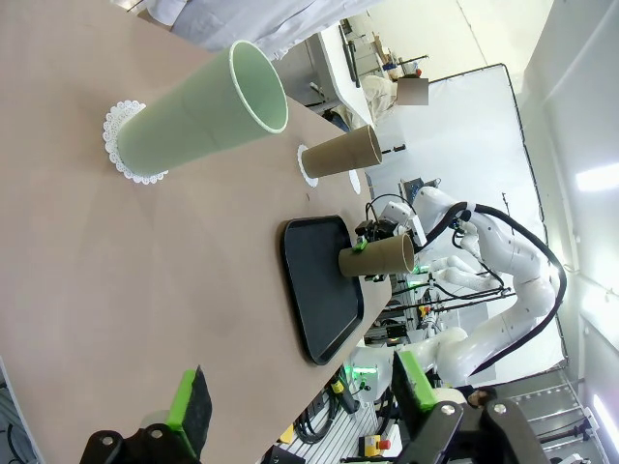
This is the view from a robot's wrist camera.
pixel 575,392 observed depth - 3.03 metres
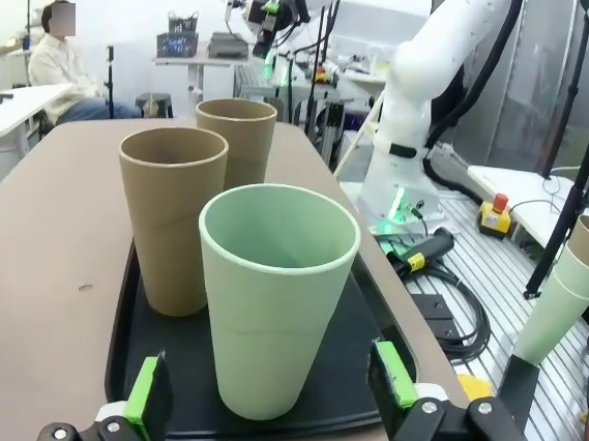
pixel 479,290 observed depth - 0.67 metres
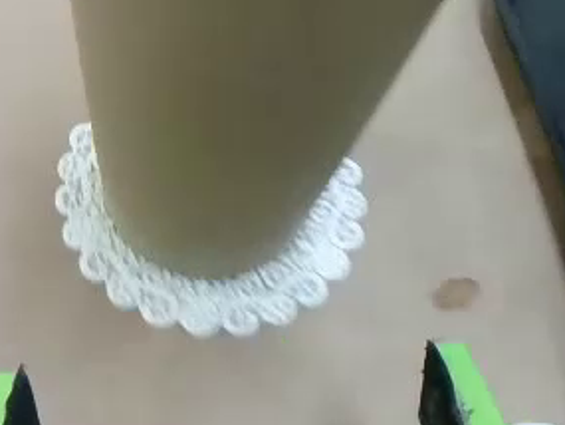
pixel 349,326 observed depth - 0.21 metres
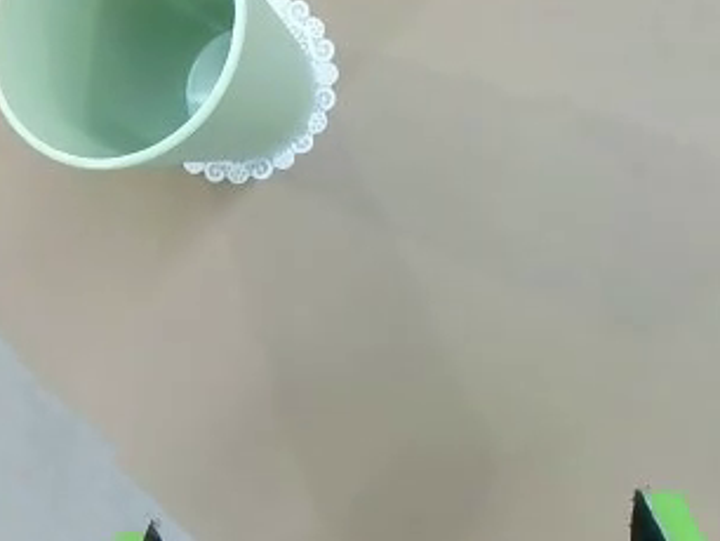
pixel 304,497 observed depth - 0.41 metres
